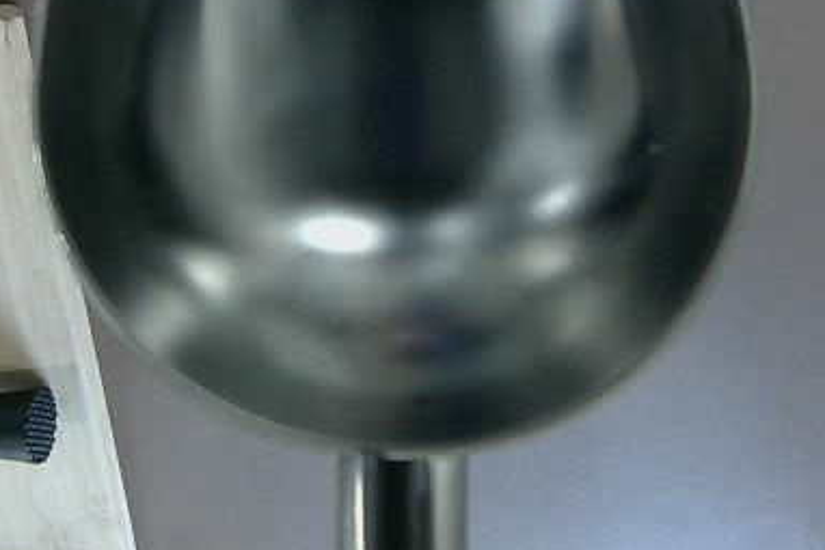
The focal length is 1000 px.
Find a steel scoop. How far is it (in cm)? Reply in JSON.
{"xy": [398, 70], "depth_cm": 14.7}
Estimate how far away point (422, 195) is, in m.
0.15
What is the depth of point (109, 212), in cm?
14.7
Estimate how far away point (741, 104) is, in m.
0.15
